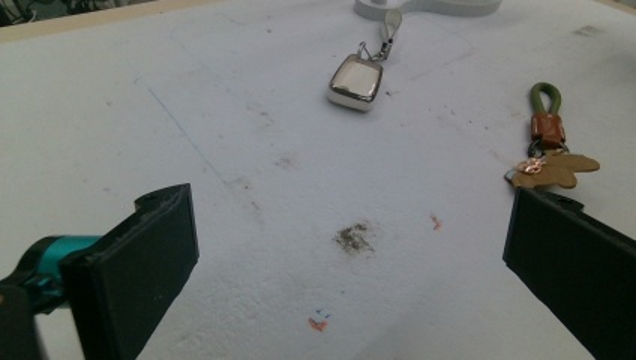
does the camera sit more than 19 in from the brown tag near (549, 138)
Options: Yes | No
No
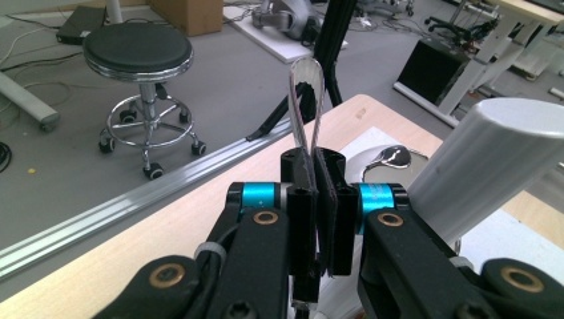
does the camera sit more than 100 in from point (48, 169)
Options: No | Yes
No
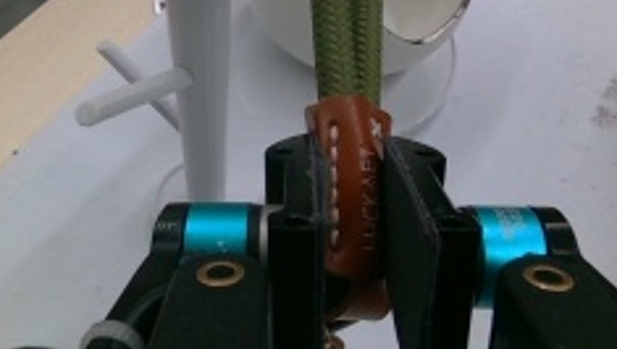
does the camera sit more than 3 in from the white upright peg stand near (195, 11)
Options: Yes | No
Yes
